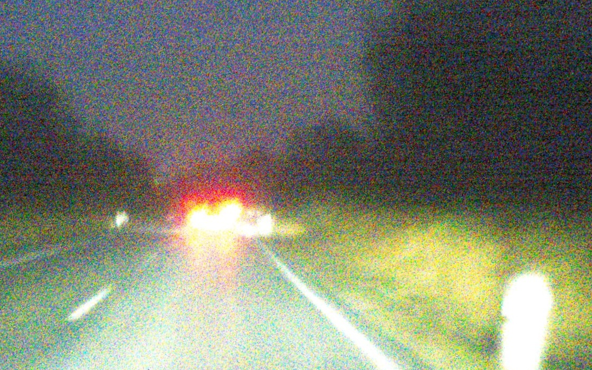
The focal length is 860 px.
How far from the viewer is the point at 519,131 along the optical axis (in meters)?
21.8

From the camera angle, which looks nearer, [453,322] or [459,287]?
[453,322]

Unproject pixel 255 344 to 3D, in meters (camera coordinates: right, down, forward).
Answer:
(-0.45, 1.72, 9.67)

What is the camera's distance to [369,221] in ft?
123

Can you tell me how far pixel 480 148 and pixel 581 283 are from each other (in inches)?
374

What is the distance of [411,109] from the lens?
30.6 meters

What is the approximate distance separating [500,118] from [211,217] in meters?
20.4

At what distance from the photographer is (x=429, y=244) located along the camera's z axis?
926 inches

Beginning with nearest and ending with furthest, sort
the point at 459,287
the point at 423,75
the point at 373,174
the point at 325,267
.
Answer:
the point at 459,287 < the point at 325,267 < the point at 423,75 < the point at 373,174

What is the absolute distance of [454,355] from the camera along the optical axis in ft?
29.5

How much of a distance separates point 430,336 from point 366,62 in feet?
71.6

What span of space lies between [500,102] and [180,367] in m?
15.6

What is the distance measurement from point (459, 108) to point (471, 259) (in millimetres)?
6179

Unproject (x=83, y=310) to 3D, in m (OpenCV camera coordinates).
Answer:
(-3.12, 1.75, 12.39)

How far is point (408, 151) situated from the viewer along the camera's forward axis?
31.0 metres

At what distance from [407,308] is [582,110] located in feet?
21.5

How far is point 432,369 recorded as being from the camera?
8491 millimetres

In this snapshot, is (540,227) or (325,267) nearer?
(540,227)

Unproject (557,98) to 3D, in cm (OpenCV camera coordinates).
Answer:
(640, -202, 2169)

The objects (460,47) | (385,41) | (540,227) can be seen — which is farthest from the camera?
(385,41)

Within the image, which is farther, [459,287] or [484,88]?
[484,88]

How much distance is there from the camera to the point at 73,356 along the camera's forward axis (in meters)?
8.63

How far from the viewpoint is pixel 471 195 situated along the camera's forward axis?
25682 millimetres
